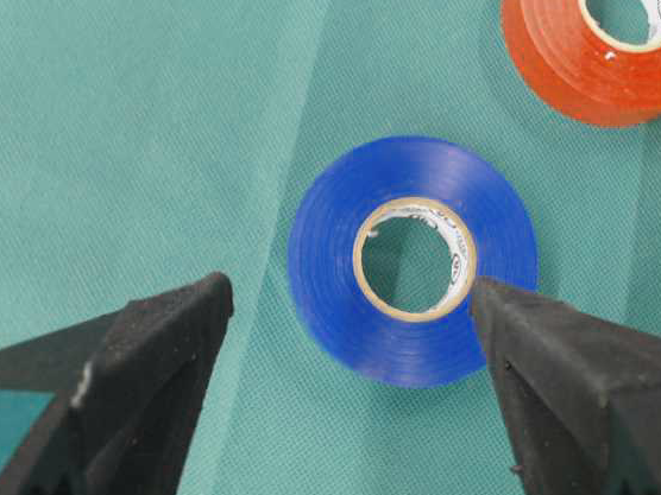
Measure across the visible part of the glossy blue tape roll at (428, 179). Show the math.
Physical size ~ 7.4 cm
Opposite edges: (341, 361), (476, 156)
Size in the image = sqrt((476 - 341)**2 + (361 - 156)**2) = 245 px
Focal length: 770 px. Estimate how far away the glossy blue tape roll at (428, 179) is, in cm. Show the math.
Depth = focal length * physical size / size in the image = 770 * 7.4 / 245 = 23.3 cm
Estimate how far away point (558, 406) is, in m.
0.113
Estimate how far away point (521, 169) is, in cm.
25.4
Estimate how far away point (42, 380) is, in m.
0.092
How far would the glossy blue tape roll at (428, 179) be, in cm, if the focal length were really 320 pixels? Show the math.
Depth = focal length * physical size / size in the image = 320 * 7.4 / 245 = 9.7 cm
